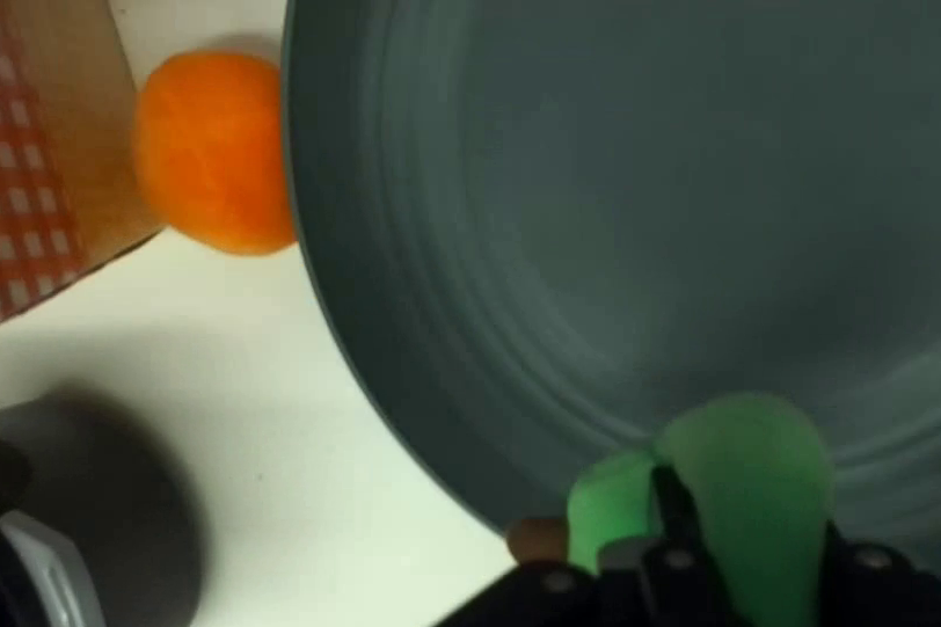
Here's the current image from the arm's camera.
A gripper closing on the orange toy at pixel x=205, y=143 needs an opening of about 4.2 centimeters.
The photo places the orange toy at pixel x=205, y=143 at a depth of 23.1 centimeters.
